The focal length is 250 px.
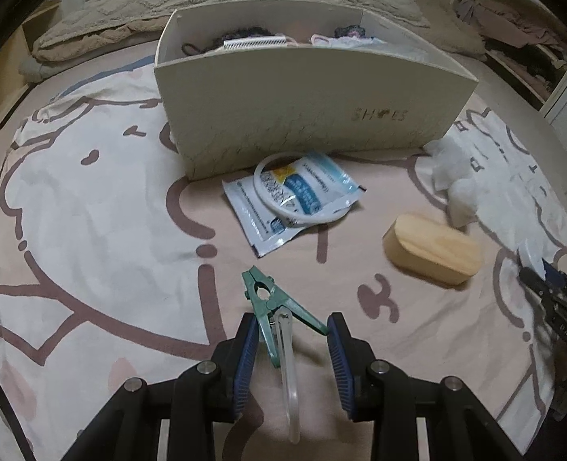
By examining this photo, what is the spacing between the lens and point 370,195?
207 millimetres

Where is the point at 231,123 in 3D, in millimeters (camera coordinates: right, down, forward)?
(-39, -81, 173)

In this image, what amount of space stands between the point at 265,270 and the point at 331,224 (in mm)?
63

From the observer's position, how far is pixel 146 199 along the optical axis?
19.4 centimetres

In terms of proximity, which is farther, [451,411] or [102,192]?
[102,192]

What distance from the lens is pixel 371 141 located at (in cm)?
23.1

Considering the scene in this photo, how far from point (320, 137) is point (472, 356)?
22.9cm

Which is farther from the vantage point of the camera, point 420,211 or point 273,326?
point 420,211

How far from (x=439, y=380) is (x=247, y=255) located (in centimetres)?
16.9

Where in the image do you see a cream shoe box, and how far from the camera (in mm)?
(313, 102), 174 mm

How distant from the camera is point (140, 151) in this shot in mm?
226

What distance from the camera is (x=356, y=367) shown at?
0.074 m

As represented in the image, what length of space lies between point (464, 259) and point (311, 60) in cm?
18.4

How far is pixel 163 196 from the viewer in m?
0.197

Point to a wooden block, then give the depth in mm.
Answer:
(431,254), 157 mm

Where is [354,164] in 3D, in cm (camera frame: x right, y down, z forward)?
(6.7, -6.4, 22.5)

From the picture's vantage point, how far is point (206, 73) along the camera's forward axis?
0.130 metres

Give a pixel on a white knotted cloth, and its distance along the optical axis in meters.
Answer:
[459, 187], 0.187 meters

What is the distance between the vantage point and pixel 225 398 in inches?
2.47

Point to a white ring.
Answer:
(297, 191)

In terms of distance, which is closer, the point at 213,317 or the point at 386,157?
the point at 213,317

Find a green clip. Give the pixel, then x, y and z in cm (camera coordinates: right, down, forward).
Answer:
(271,304), at (-0.6, 3.7, 12.0)
